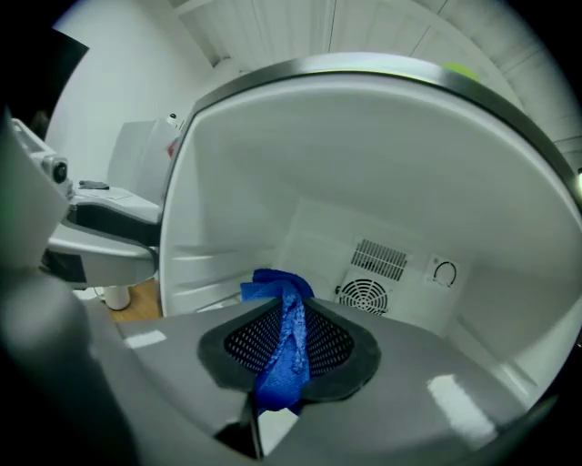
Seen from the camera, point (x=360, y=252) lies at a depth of 9 inches.
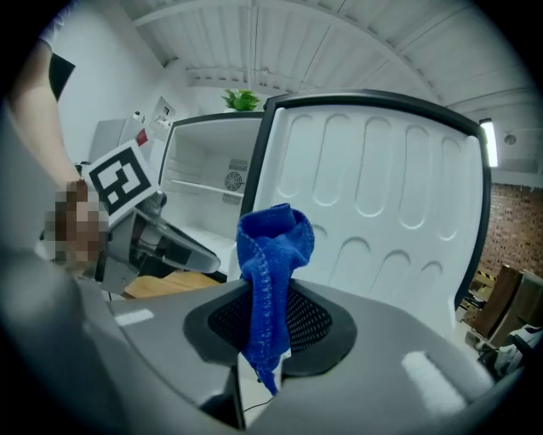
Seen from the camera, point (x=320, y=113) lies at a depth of 7 inches.
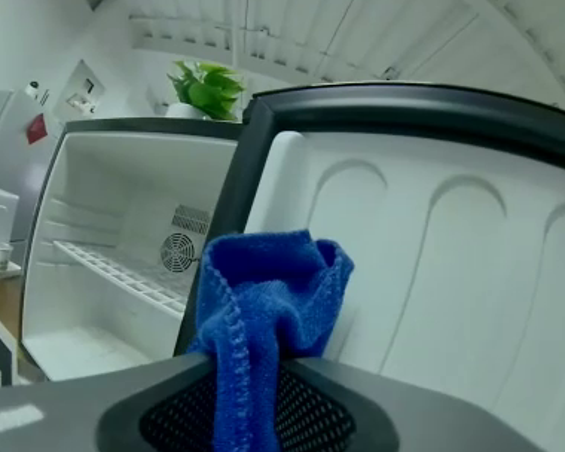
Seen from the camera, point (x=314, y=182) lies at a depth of 5 inches.
